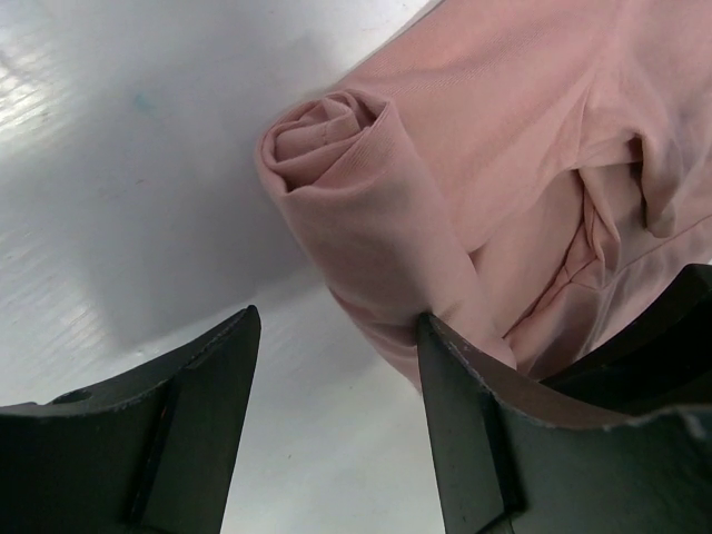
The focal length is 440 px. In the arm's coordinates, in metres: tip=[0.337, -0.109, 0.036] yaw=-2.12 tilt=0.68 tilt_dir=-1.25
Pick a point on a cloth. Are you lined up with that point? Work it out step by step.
Cloth: at (503, 177)
Spot straight below the gripper: (306, 290)
Gap right in the image ~ 0.078 m
Gap up in the image ~ 0.042 m
Image right, in the arm's axes = (cos(yaw), sin(yaw)) = (cos(-2.12), sin(-2.12)) = (-0.522, -0.853)
Image up, in the arm's axes = (-sin(yaw), cos(yaw)) = (0.853, -0.522)
Move = gap right * image right + gap up * image up = 0.078 * (-0.522, -0.853) + 0.042 * (0.853, -0.522) = (-0.005, -0.088) m
Target = tip + move = (0.337, -0.109) + (-0.005, -0.088) = (0.332, -0.197) m
Length of the move = sqrt((-0.005)**2 + (-0.088)**2) = 0.088 m
Lined up (within 0.02 m)? 0.088 >= 0.02, so no
